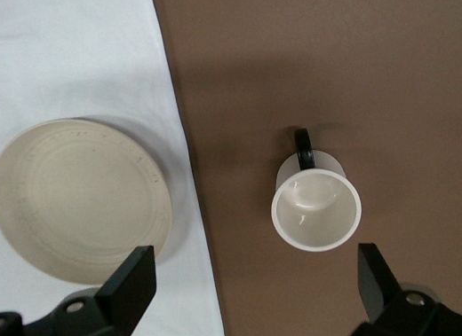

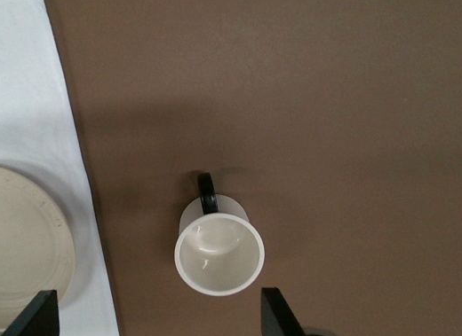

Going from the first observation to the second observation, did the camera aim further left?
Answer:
no
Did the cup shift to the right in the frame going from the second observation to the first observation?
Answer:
yes
